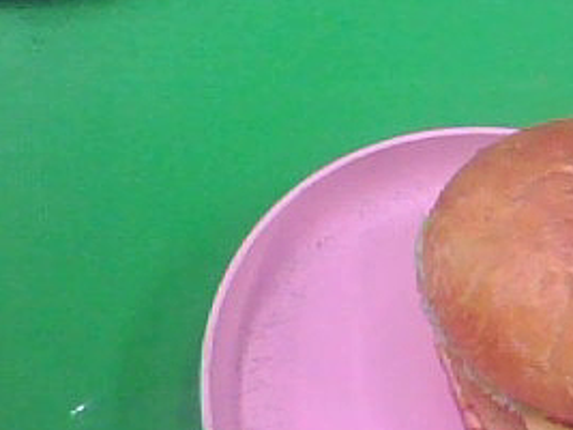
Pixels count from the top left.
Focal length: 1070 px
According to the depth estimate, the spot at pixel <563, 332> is 305 mm from the camera.
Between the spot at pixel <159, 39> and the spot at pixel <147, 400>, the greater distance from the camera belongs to the spot at pixel <159, 39>.
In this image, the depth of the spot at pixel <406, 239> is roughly 425 mm.
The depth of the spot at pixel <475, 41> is 505 mm.
